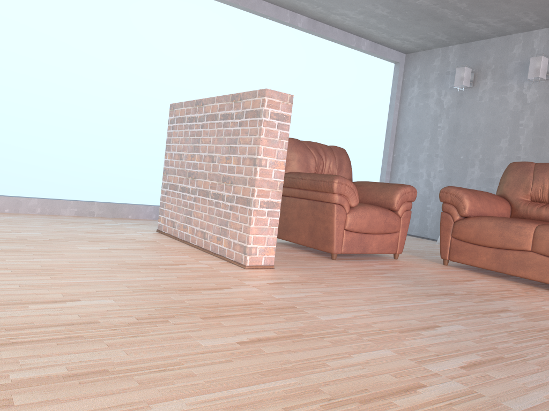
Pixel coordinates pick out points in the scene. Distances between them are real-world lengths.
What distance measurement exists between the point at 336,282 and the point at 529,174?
7.94 ft

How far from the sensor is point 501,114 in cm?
540

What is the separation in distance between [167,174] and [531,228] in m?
2.75

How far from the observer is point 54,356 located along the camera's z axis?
1.28 meters

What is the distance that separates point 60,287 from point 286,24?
14.4 feet

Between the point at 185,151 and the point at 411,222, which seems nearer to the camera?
the point at 185,151

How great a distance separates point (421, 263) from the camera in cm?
389

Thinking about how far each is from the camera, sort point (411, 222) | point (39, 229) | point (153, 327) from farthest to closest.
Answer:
1. point (411, 222)
2. point (39, 229)
3. point (153, 327)

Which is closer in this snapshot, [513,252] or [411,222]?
[513,252]

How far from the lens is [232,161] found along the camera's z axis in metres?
3.00

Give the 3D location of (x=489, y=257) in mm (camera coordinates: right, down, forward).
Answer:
(1619, 393, 3576)

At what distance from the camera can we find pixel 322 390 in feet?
4.15

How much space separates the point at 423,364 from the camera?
1.55 metres

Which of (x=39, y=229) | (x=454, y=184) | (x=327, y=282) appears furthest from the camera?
(x=454, y=184)

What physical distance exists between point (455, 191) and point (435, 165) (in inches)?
92.3

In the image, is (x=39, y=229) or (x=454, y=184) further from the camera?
(x=454, y=184)

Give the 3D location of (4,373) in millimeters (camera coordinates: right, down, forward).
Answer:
(-656, 408, 1155)

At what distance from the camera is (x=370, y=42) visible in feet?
20.3

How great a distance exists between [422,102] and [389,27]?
3.94ft

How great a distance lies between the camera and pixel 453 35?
18.4ft

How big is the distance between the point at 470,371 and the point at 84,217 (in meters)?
3.70

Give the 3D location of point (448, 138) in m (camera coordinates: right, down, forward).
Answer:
(2.17, -0.84, 5.94)

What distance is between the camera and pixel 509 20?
16.2 ft
